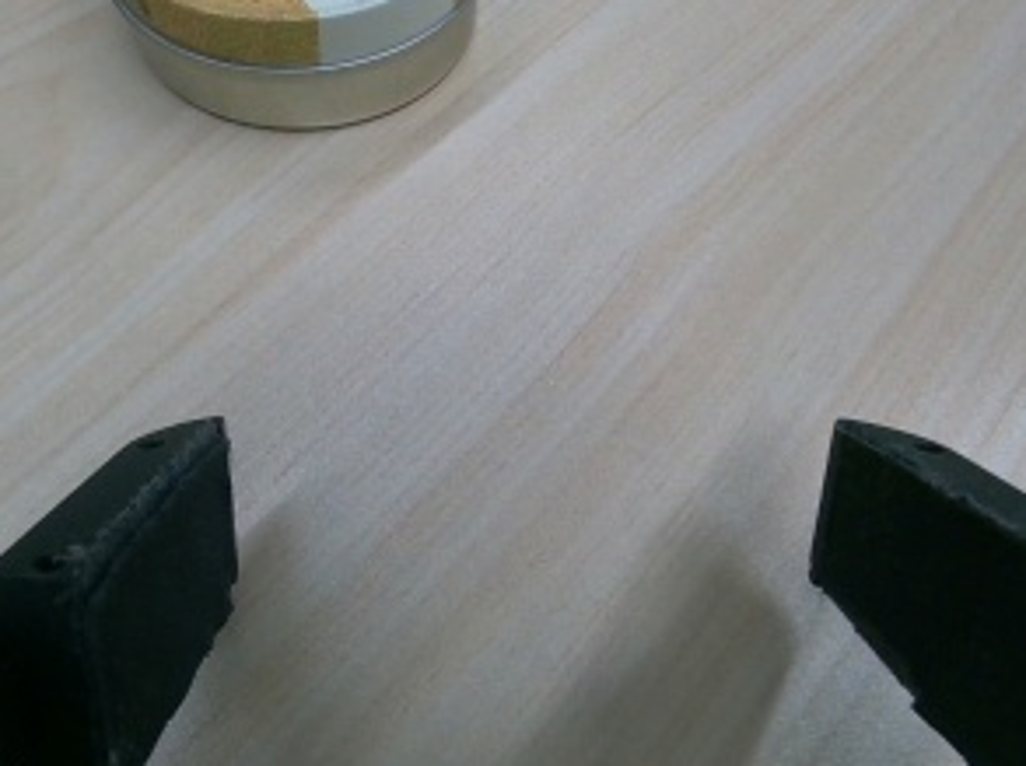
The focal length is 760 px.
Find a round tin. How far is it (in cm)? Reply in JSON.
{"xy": [295, 61], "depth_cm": 12.6}
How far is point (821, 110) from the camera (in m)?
0.148
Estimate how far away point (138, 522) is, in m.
0.069
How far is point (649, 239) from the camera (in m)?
0.134
